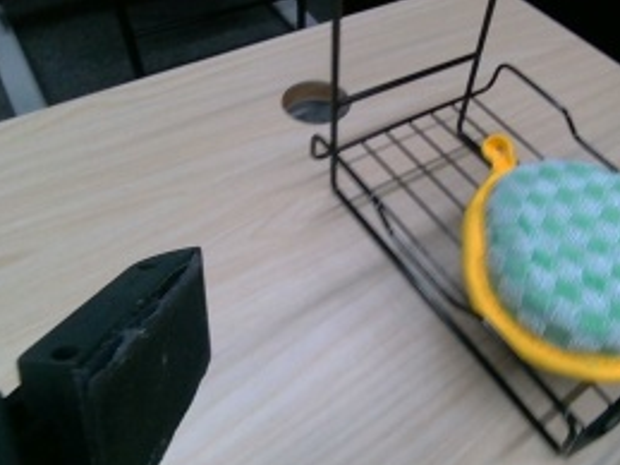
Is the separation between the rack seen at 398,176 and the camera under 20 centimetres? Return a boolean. false
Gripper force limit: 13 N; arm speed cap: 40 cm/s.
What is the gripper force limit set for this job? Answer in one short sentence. The gripper force limit is 13 N.
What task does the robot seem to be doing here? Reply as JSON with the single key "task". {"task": "handling a kitchen item at a wire rack, either placing it or picking it up"}
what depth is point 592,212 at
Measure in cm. 24
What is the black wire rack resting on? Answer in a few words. A light wood-grain tabletop.
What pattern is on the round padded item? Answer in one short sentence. It has a checkered pattern of green and pale patches.
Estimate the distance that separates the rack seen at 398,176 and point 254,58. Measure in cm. 16
